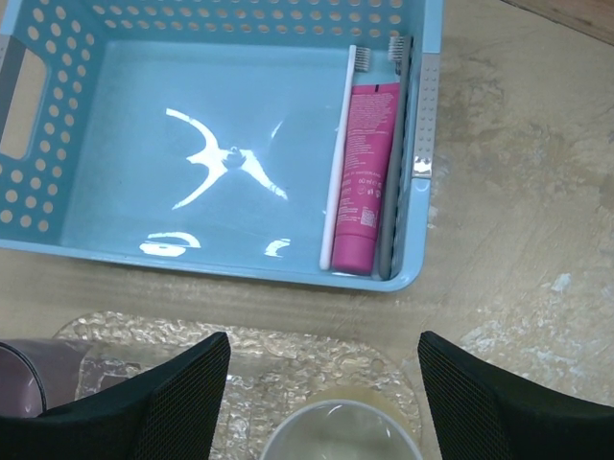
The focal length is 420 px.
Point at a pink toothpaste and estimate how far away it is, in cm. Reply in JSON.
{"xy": [372, 112], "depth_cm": 31.6}
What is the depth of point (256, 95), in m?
0.344
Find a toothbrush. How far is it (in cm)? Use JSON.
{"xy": [358, 53], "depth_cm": 33.4}
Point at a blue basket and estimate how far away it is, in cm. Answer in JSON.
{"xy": [183, 77], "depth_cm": 35.5}
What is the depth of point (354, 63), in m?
0.331
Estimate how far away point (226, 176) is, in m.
0.334
